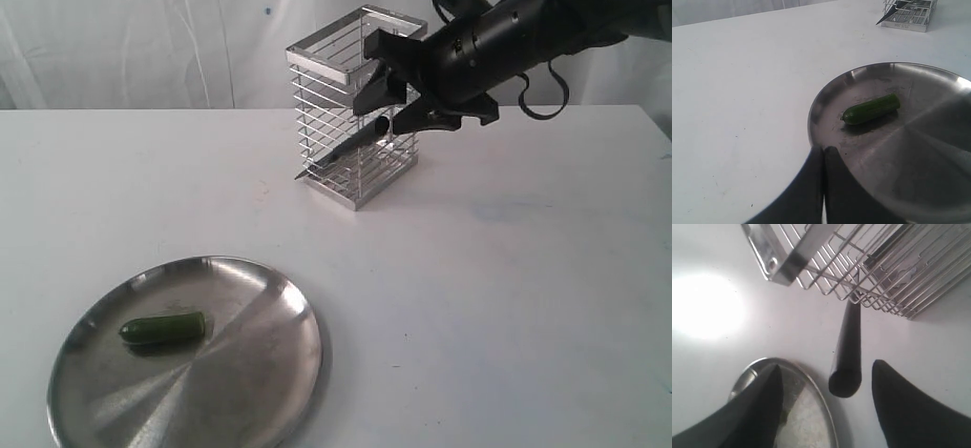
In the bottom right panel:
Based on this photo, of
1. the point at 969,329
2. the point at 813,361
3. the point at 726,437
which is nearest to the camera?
the point at 726,437

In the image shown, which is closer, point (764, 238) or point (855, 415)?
point (764, 238)

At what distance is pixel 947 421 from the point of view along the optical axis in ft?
0.217

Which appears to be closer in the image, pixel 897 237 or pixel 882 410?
pixel 882 410

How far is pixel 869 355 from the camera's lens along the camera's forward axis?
302mm

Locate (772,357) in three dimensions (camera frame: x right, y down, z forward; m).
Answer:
(-0.086, 0.055, 0.405)

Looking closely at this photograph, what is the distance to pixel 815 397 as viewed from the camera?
0.329m

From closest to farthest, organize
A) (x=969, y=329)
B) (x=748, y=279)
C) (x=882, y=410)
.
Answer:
(x=882, y=410), (x=969, y=329), (x=748, y=279)

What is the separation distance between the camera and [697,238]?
67.2 cm

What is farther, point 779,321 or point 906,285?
point 779,321

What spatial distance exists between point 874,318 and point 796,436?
0.666 ft

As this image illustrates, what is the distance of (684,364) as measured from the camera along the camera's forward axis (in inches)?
22.71

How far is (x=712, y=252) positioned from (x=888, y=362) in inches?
21.31

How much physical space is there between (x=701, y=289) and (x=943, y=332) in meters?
0.572

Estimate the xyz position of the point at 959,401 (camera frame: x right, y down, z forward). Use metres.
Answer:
(0.139, 0.076, 0.233)

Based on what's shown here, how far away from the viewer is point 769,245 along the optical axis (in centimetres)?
13.5

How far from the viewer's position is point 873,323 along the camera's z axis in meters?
0.306

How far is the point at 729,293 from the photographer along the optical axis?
0.523m

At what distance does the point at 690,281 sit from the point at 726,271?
17.3cm

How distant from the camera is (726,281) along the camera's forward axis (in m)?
0.540

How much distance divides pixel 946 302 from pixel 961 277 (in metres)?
0.032

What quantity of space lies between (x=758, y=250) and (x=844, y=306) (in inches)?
8.35

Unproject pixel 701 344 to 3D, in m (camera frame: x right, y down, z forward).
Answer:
(-0.283, 0.044, 0.550)
